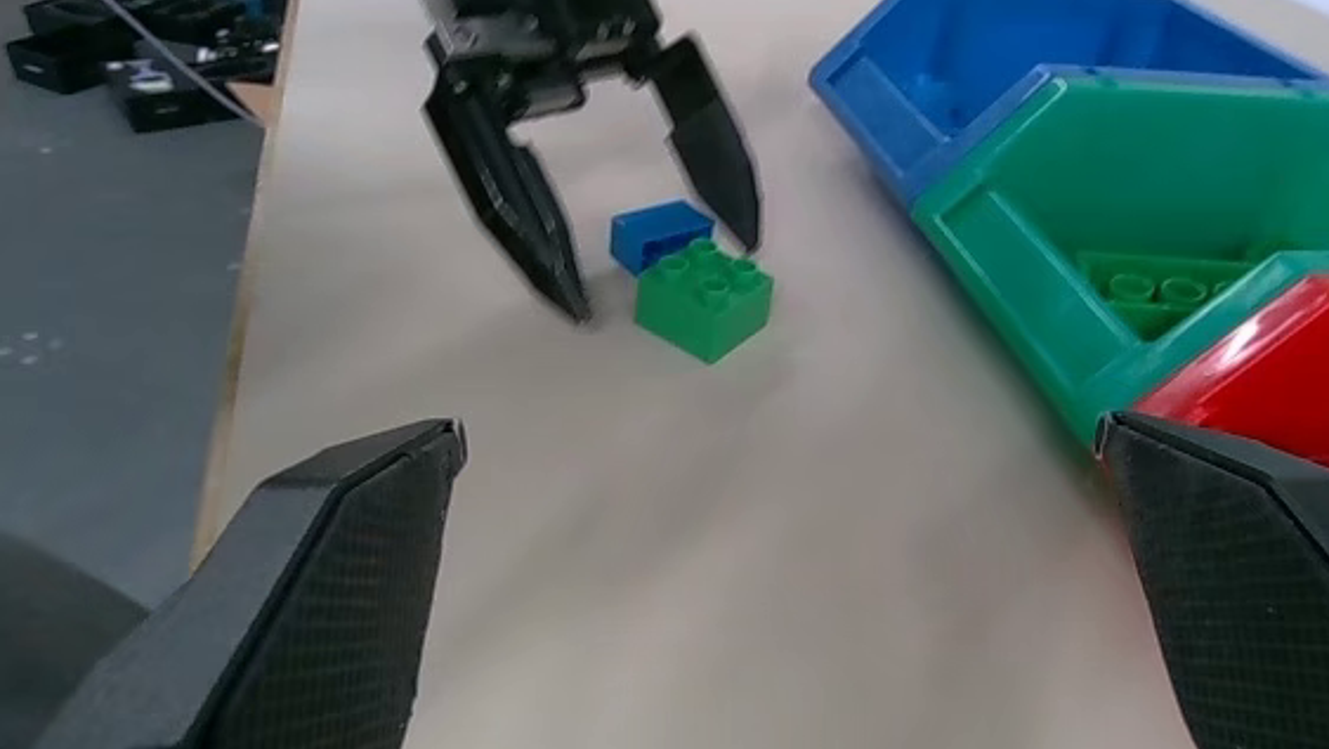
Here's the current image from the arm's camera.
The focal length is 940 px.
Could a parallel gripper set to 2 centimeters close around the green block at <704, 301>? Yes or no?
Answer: No.
